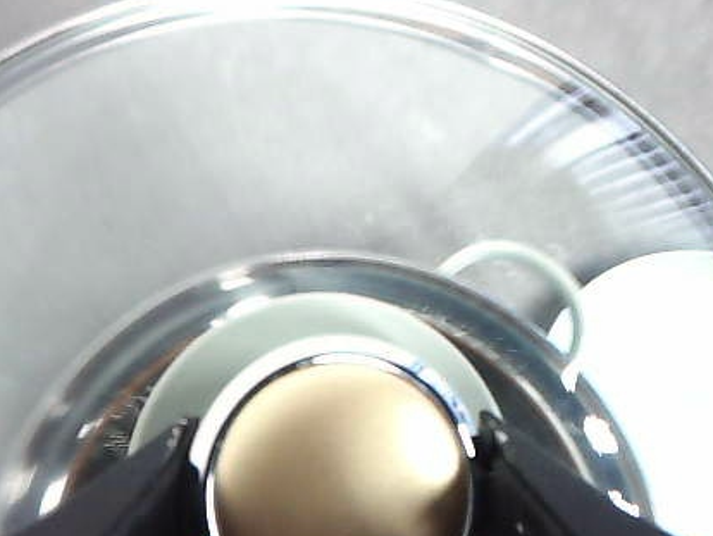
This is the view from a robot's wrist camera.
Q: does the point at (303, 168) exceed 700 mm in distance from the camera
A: No.
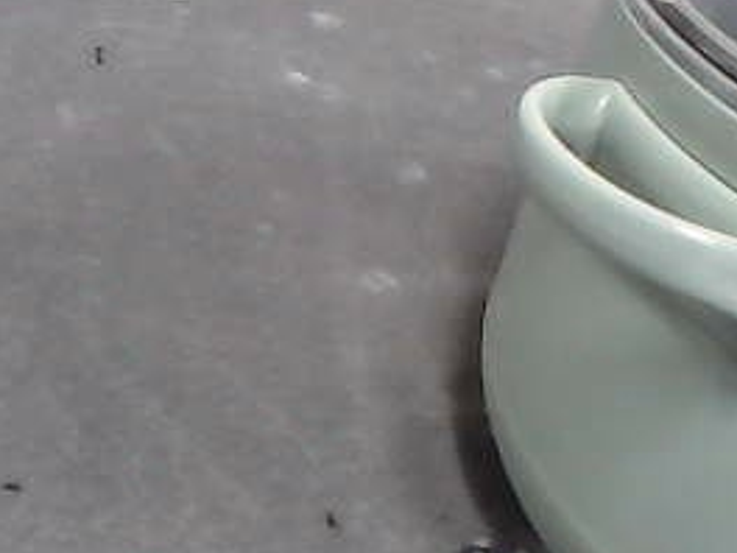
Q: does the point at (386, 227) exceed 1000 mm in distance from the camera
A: No.
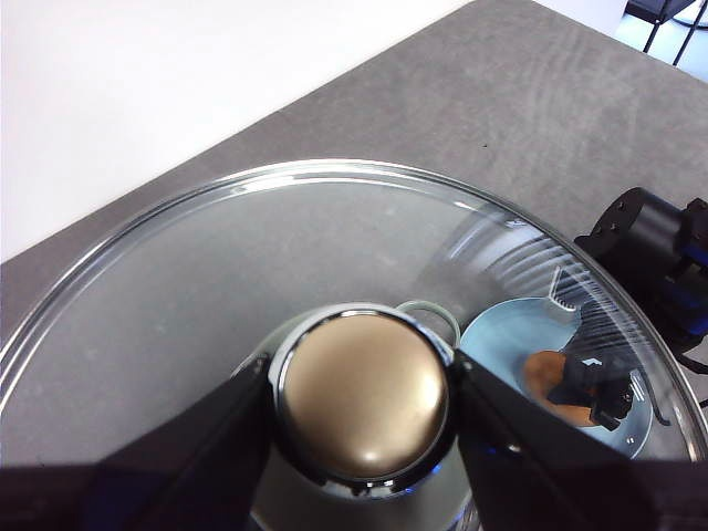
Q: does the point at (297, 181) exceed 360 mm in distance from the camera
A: No.
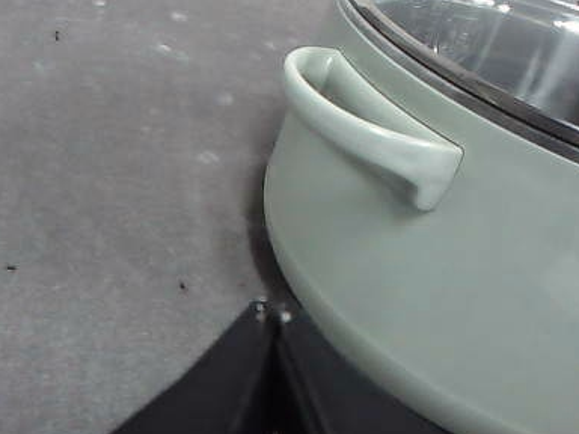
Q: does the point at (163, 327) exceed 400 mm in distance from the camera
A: No.
